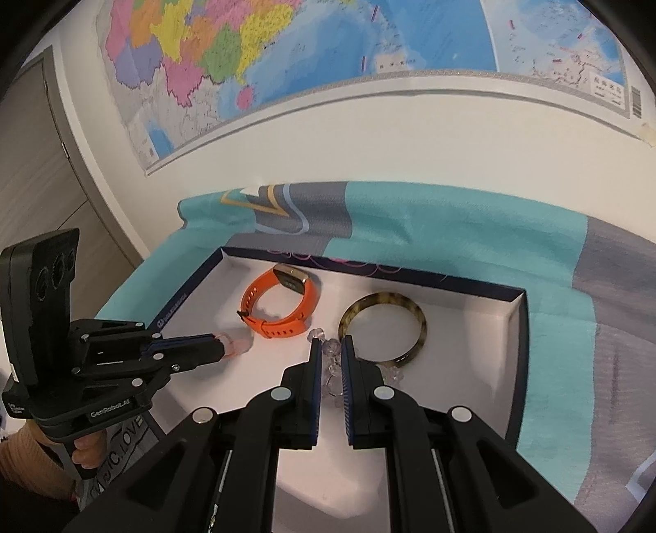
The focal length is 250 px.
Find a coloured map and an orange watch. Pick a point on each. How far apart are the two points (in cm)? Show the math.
Coloured map: pixel (183, 91), depth: about 26.0 cm
Orange watch: pixel (292, 278), depth: about 20.9 cm
Gap in the image plane: about 36.2 cm
Depth gap = 26.0 - 20.9 = 5.1 cm
Straight-line distance = sqrt(gap in the image plane^2 + depth gap^2) = sqrt(36.2^2 + 5.1^2) = 36.6 cm
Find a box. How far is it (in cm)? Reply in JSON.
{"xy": [472, 361], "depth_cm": 13.6}
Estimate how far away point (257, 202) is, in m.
0.34
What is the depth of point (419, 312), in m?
0.17
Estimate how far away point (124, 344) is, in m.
0.13
